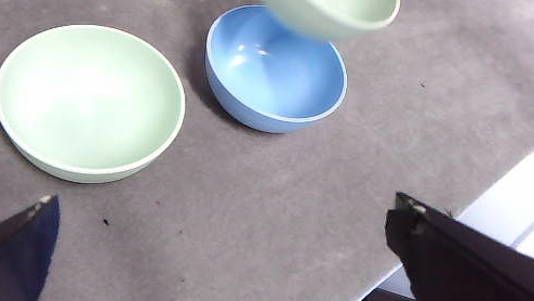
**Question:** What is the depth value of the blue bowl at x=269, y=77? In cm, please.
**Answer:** 50.0

